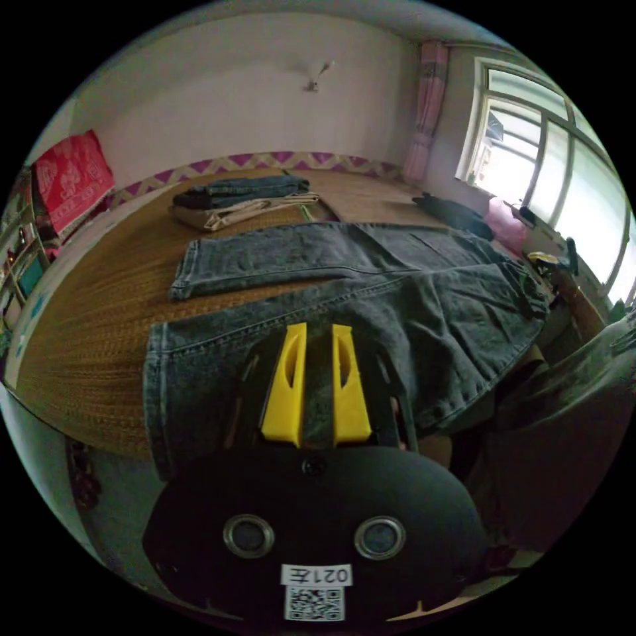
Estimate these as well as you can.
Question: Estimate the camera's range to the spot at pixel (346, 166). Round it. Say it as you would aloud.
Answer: sixty-three inches

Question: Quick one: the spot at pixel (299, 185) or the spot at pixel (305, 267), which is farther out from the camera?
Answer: the spot at pixel (299, 185)

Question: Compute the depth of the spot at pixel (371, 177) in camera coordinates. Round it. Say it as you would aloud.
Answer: fifty-nine inches

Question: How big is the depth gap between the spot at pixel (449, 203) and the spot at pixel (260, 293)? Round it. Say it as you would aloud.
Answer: eighteen inches

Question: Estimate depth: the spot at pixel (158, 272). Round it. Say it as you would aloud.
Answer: eleven inches

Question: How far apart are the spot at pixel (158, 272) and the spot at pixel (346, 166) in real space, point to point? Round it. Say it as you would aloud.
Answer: eighty-six inches

